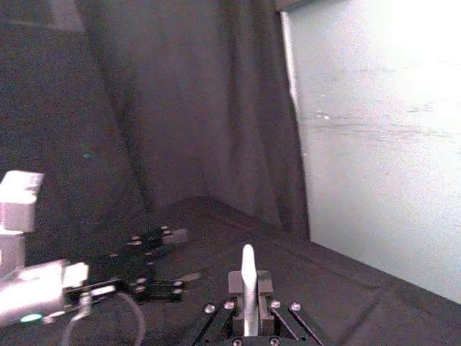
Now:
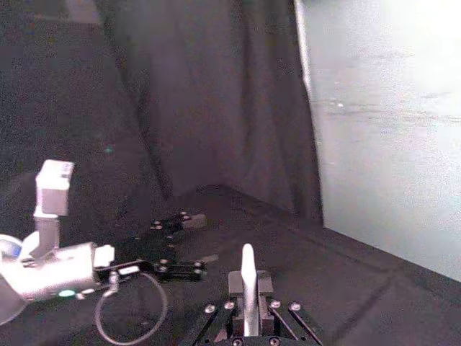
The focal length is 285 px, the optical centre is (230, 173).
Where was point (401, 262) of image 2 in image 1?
[391, 279]
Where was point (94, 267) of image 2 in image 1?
[63, 288]
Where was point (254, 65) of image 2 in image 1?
[241, 76]
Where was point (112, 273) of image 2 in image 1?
[84, 294]
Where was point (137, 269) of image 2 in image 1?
[112, 289]
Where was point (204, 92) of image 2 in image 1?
[190, 102]
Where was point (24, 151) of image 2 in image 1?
out of view
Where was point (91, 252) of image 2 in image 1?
[61, 271]
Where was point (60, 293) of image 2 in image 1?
[23, 318]
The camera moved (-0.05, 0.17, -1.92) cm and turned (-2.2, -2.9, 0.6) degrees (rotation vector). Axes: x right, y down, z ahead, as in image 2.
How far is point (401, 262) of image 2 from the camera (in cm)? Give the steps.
Same point in image 1: (391, 279)
Lens distortion: small
Without the rotation = (391, 279) rotated by (2.2, 2.9, -0.6) degrees = (409, 268)
Disparity in x = 409 - 401 = 8 px, too small to triangulate
Depth by eye ≈ 41.9 cm
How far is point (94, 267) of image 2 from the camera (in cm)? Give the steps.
Same point in image 1: (63, 288)
Lens distortion: small
Without the rotation = (63, 288) rotated by (2.2, 2.9, -0.6) degrees = (85, 274)
Disparity in x = 85 - 94 = -9 px, too small to triangulate
Depth by eye ≈ 34.4 cm
